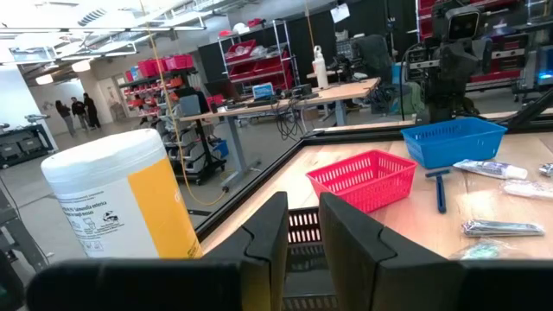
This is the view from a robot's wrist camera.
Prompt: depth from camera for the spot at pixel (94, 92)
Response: Approx. 4.30 m.

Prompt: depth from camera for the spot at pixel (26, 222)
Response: Approx. 2.96 m.

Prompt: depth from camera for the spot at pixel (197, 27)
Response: Approx. 4.60 m.

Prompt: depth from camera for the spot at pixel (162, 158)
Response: Approx. 0.28 m.

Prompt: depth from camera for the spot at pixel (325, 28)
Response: Approx. 4.01 m.

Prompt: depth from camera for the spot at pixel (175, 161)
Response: Approx. 3.12 m.

